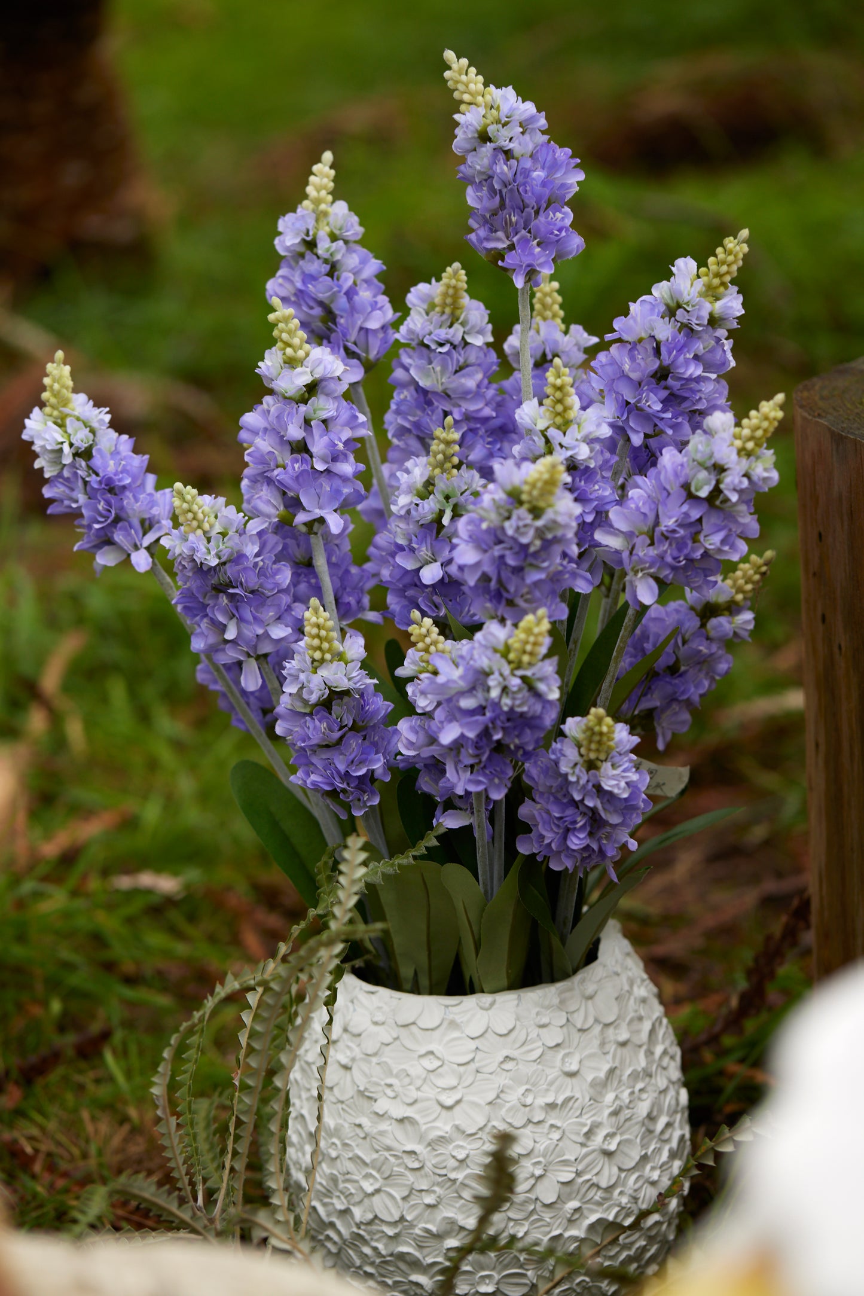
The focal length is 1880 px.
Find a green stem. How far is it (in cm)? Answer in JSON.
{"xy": [372, 446], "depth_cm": 74.9}
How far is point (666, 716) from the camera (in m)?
0.739
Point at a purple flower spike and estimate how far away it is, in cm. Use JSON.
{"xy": [512, 179], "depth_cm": 67.4}
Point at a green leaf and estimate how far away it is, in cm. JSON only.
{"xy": [631, 880], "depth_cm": 72.3}
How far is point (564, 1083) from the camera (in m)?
0.715
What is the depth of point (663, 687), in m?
0.736
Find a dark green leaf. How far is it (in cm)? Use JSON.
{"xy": [280, 825], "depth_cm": 76.6}
